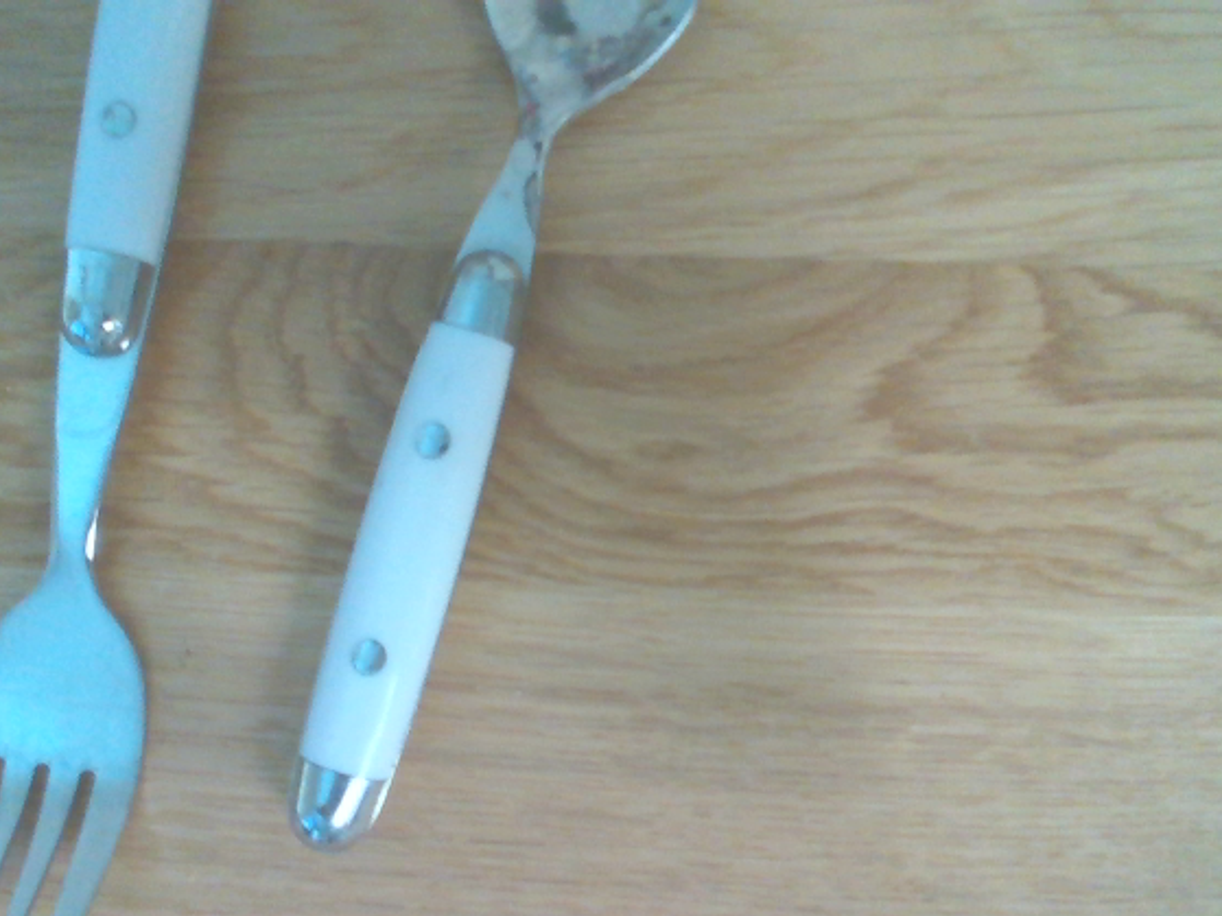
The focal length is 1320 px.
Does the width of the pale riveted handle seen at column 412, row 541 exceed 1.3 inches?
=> no
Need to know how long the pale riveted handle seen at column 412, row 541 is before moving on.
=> around 2.5 inches
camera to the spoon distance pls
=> around 7.8 inches
